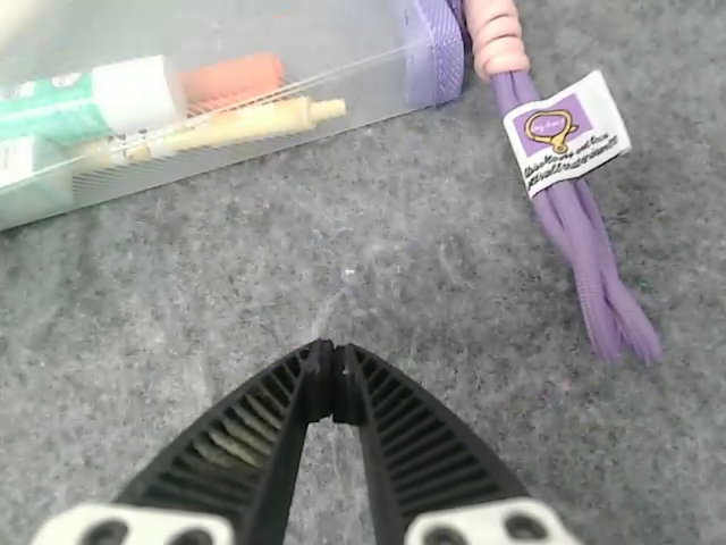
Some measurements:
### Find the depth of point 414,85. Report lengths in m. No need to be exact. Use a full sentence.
The camera is separated from point 414,85 by 0.18 m.

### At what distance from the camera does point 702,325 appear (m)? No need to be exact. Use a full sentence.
Point 702,325 is at a depth of 0.15 m.

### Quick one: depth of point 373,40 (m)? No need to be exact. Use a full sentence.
By my estimate, point 373,40 is 0.19 m from the camera.

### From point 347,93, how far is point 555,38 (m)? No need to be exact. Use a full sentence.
A straight line from point 347,93 to point 555,38 would be 0.08 m long.

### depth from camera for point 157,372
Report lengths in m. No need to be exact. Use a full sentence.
Seen from the camera, point 157,372 lies at a depth of 0.16 m.

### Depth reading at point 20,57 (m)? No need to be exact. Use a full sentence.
Relative to the camera, point 20,57 sits at a depth of 0.20 m.

